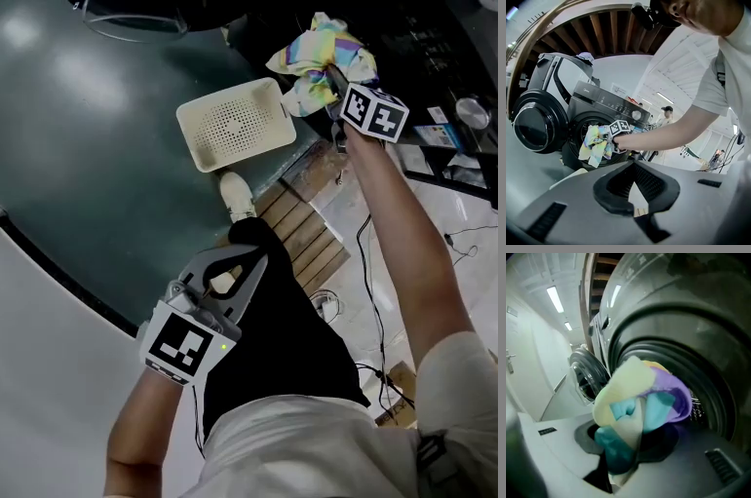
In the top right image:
Prompt: Is the dark front-loading washing machine at (605, 102) out past 23 cm from the camera? Answer in JSON.
Response: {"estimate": true}

Prompt: Which is closest to the camera between pixel (663, 85) and pixel (593, 100)? Answer in JSON.
Response: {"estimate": "pixel (593, 100)"}

Prompt: Can you estimate how far the dark front-loading washing machine at (605, 102) is from pixel (637, 68)? Give it in centimetres. Roughly is fine. Answer in JSON.
Response: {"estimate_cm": 176}

Prompt: Which one is closer to the lens, pixel (685, 71) or pixel (582, 68), in this image? Answer in JSON.
Response: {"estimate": "pixel (582, 68)"}

